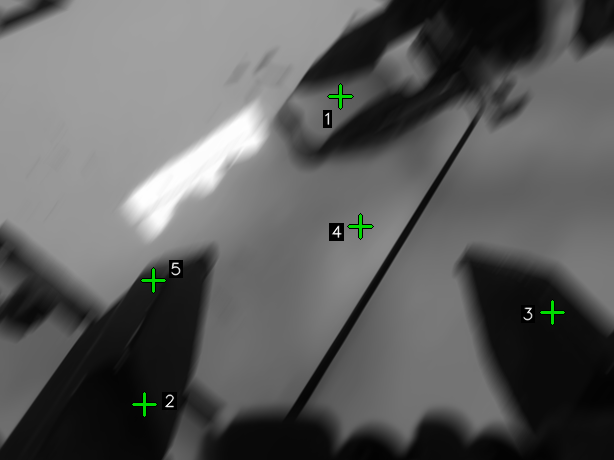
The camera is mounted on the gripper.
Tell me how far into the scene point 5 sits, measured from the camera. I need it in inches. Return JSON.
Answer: {"estimate_in": 3}
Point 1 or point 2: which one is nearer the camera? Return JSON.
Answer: {"estimate": "point 2"}
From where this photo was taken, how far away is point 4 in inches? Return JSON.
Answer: {"estimate_in": 8}
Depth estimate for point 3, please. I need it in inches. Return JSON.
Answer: {"estimate_in": 3}
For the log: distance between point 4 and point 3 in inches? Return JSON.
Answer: {"estimate_in": 5}
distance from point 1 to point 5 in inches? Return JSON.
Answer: {"estimate_in": 6}
